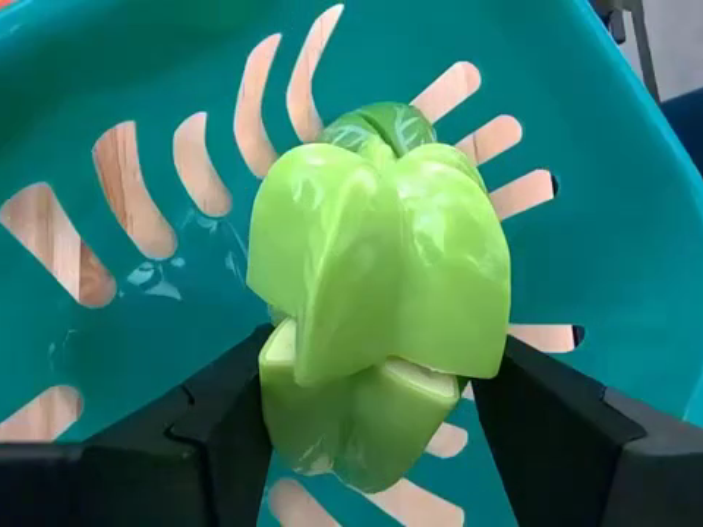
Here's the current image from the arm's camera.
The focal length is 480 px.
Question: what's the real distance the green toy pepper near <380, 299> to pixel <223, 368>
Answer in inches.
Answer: 1.2 in

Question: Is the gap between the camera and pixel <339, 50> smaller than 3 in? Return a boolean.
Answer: False

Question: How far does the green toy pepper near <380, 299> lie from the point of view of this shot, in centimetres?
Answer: 7.9 cm

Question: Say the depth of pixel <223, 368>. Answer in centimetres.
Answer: 8.1 cm

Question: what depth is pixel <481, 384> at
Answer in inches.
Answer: 3.9 in

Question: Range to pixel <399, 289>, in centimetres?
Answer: 8.0 cm

